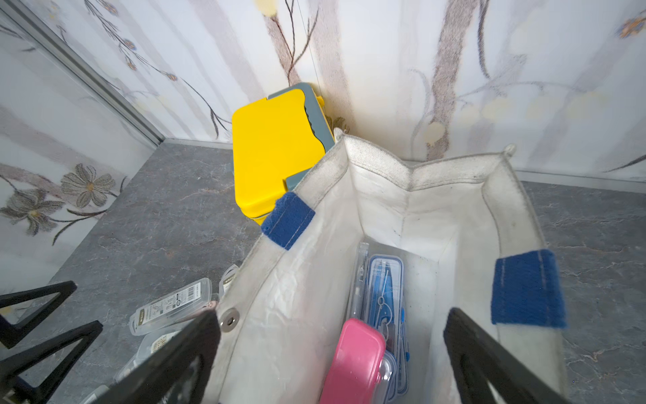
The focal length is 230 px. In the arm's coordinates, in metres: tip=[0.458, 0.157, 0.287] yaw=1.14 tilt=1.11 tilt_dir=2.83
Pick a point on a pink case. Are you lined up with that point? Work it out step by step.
Pink case: pixel (356, 360)
Spot straight below the gripper: (369, 356)
Error right in the picture ≈ -0.014 m
Error up in the picture ≈ -0.004 m
Picture right, in the arm's axes = (cos(yaw), sin(yaw)) = (cos(1.14), sin(1.14)) = (0.418, 0.909)
Picture up, in the arm's axes = (-sin(yaw), cos(yaw)) = (-0.909, 0.418)
Move = error right × picture right + error up × picture up = -0.014 × (0.418, 0.909) + (-0.004) × (-0.909, 0.418) = (-0.002, -0.014) m
Target = tip + move = (0.458, 0.157) + (-0.002, -0.014) = (0.456, 0.143) m
Length of the move = √((-0.002)² + (-0.014)²) = 0.014 m
Lined up (within 0.02 m)? 0.014 < 0.02, so yes
